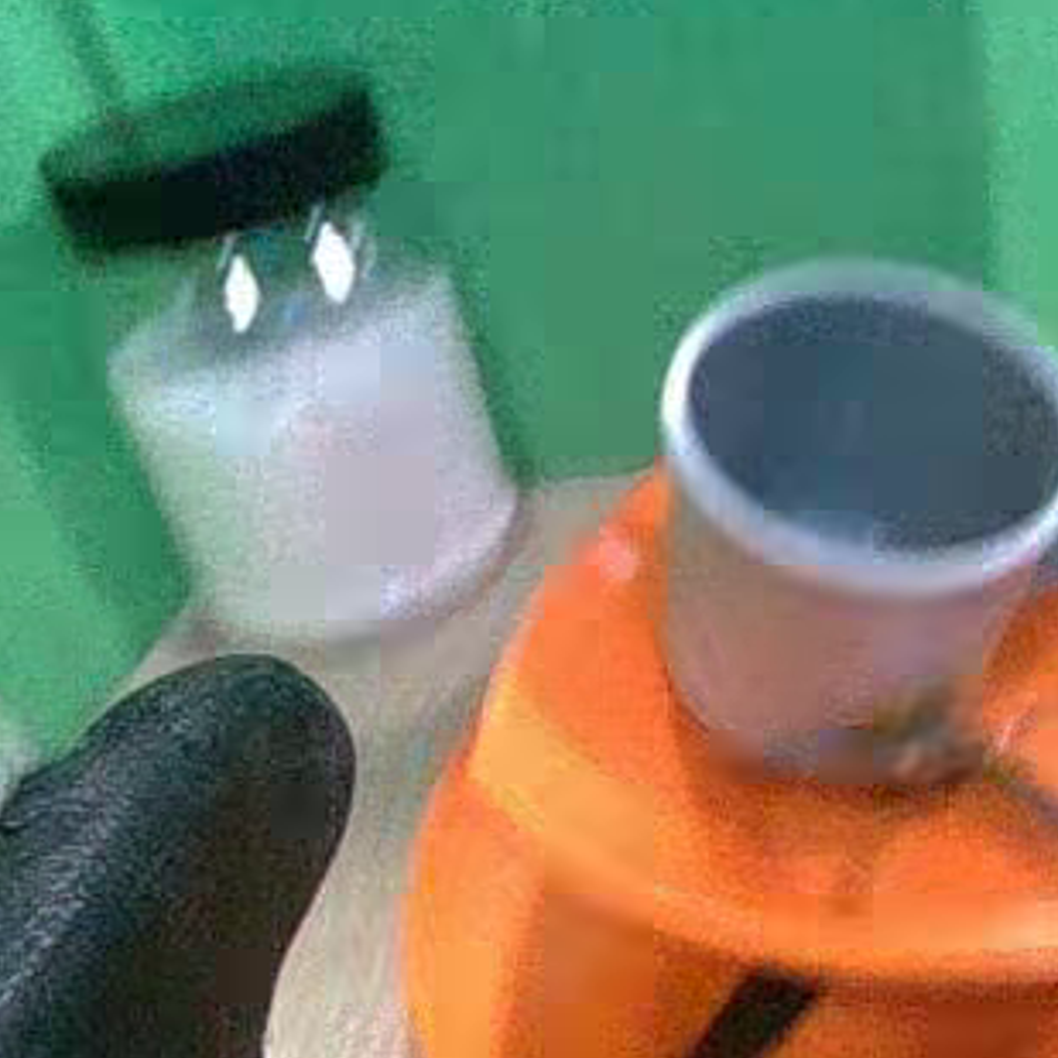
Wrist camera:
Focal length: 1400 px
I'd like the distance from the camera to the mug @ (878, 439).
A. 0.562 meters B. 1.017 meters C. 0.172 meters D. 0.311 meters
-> D
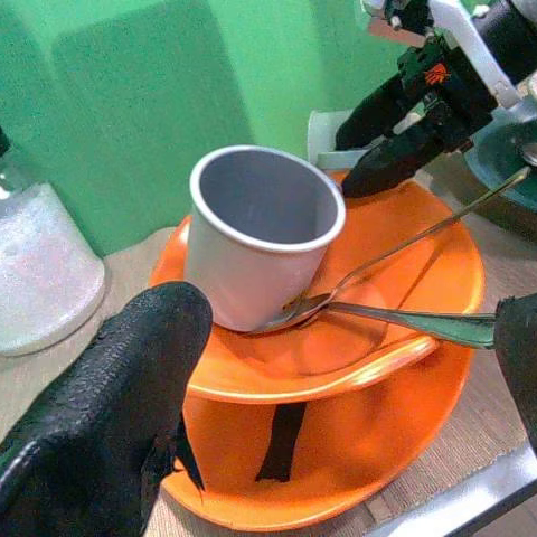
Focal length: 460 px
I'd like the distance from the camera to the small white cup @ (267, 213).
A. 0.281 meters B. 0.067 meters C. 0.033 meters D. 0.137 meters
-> A
